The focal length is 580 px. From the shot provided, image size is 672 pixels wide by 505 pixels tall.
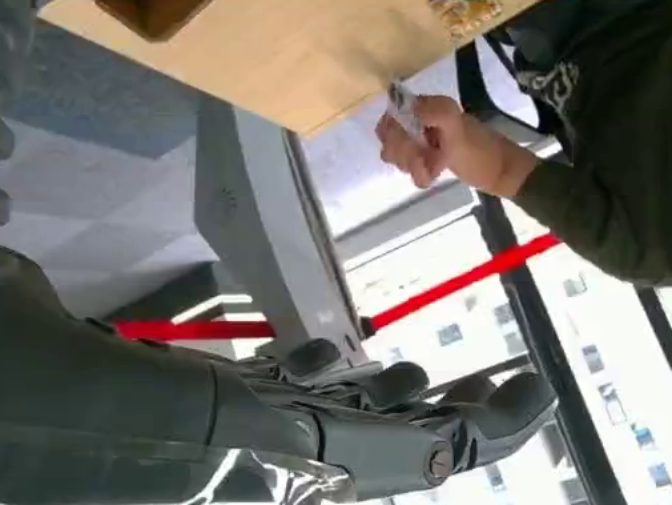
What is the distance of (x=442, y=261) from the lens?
3.675 meters

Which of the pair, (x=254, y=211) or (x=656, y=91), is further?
(x=254, y=211)

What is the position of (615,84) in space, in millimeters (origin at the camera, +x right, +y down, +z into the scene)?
(388, -233, 756)

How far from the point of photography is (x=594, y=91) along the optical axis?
0.790 metres

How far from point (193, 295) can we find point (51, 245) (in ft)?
3.174

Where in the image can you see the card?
(402, 111)

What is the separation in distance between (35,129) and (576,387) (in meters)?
2.751

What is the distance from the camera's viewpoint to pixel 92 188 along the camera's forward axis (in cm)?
218.8

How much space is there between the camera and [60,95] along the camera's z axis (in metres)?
1.647

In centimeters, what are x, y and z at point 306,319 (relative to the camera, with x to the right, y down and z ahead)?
(-6.0, 14.8, 129.8)

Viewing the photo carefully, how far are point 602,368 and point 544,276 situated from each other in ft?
1.949

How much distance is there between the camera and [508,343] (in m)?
3.360

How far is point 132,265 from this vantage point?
3008mm

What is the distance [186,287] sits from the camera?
3391mm

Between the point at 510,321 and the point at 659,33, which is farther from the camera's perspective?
the point at 510,321

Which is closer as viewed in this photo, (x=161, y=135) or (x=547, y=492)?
(x=161, y=135)

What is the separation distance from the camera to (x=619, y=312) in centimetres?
298.8

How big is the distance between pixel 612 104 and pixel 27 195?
1.965m
